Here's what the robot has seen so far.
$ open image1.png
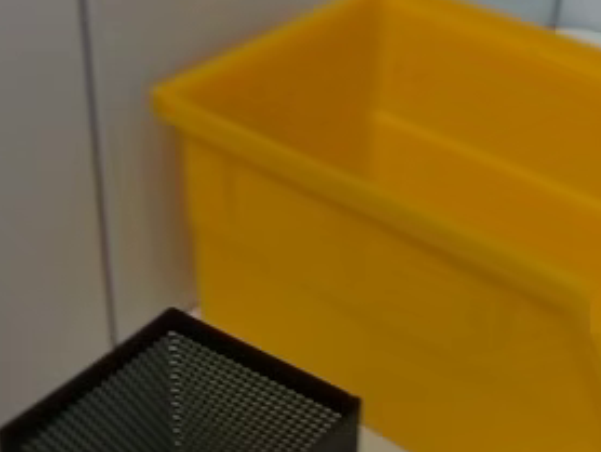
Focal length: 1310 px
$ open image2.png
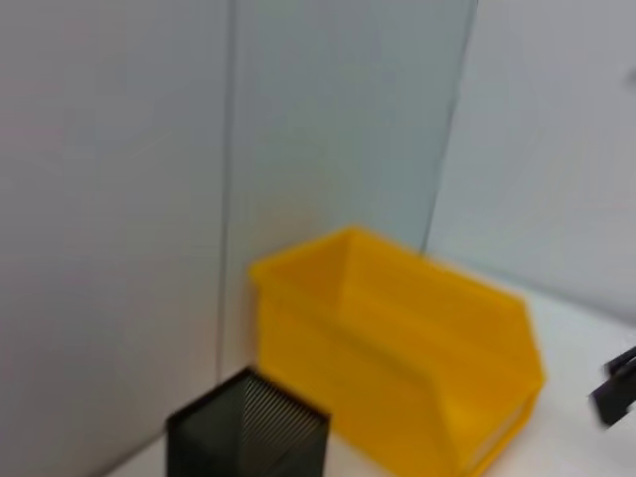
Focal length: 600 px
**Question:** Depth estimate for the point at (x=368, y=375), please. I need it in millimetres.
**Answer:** around 446 millimeters

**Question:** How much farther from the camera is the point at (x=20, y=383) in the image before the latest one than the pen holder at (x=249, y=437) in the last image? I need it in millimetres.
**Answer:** 70 millimeters

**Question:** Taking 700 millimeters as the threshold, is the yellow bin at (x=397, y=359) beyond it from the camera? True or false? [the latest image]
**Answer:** false

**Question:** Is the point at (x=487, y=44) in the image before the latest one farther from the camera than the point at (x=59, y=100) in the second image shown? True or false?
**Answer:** true

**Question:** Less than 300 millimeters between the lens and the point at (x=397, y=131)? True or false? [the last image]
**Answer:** false

